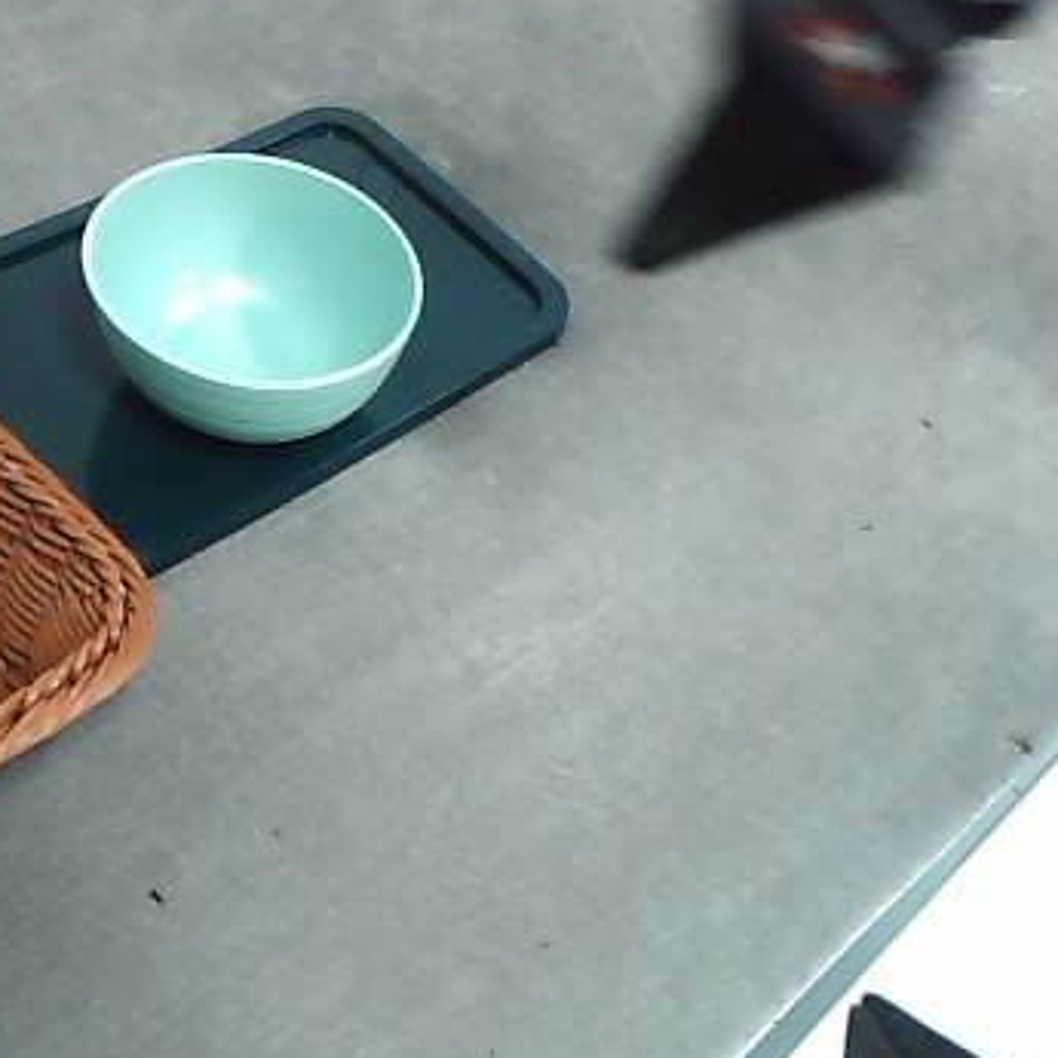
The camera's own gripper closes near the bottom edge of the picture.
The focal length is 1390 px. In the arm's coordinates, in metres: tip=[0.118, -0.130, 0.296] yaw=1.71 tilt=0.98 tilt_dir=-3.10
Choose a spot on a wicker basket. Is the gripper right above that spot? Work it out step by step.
Wicker basket: at (1, 550)
Where the gripper would land: below the picture
Gap right in the picture ≈ -0.102 m
Gap up in the picture ≈ 0.244 m
Picture right, in the arm's axes = (cos(yaw), sin(yaw)) = (cos(1.71), sin(1.71)) = (-0.139, 0.990)
Picture up, in the arm's axes = (-sin(yaw), cos(yaw)) = (-0.990, -0.139)
Move = gap right * picture right + gap up * picture up = -0.102 * (-0.139, 0.990) + 0.244 * (-0.990, -0.139) = (-0.227, -0.135) m
New position = tip + move = (0.118, -0.130) + (-0.227, -0.135) = (-0.109, -0.265) m
Length of the move = sqrt((-0.227)^2 + (-0.135)^2) = 0.264 m
Lined up (within 0.02 m)? 0.264 >= 0.02, so no
